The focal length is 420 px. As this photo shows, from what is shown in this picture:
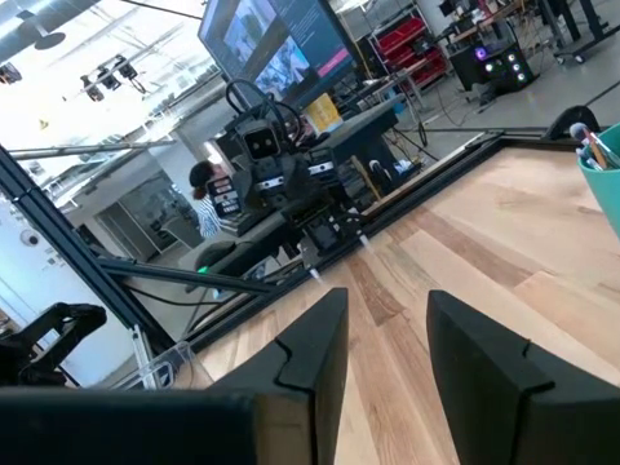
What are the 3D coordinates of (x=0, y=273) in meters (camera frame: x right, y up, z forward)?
(-2.738, -0.364, 3.976)

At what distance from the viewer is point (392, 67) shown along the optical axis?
5.095 meters

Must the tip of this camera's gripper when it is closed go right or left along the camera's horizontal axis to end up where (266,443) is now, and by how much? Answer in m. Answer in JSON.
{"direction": "left", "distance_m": 0.025}

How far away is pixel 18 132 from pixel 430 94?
15.103 ft

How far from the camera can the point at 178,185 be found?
5047 mm

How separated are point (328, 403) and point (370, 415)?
12.81 inches

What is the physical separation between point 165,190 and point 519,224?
4.925 m

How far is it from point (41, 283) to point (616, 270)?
15.572 feet

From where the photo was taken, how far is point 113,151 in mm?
4779

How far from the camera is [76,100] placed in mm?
4593

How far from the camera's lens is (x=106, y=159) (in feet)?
15.696

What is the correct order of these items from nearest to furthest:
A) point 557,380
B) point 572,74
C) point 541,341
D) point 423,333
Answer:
point 557,380
point 541,341
point 423,333
point 572,74

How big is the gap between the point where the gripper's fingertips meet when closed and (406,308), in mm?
390

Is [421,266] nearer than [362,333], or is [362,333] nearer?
[362,333]

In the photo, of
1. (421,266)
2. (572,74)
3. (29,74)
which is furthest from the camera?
(29,74)

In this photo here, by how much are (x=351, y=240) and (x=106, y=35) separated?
16.025 ft

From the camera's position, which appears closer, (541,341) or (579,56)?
(541,341)

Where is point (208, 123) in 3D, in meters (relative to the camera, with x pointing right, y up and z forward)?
(-1.175, 1.280, 5.051)

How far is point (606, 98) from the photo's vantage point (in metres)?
2.972

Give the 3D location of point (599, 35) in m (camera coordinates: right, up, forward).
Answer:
(3.013, 2.051, 4.067)

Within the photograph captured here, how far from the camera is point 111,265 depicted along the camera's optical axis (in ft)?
2.463

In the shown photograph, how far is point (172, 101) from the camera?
16.052 feet

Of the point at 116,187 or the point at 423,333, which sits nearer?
the point at 423,333

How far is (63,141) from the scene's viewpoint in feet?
15.144

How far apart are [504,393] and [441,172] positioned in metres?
0.784

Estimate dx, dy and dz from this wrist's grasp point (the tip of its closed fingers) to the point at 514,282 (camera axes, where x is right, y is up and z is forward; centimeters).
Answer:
(18.2, -3.0, 28.9)

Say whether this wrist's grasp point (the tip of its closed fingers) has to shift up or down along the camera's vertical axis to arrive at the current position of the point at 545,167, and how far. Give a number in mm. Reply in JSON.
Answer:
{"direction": "up", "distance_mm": 112}
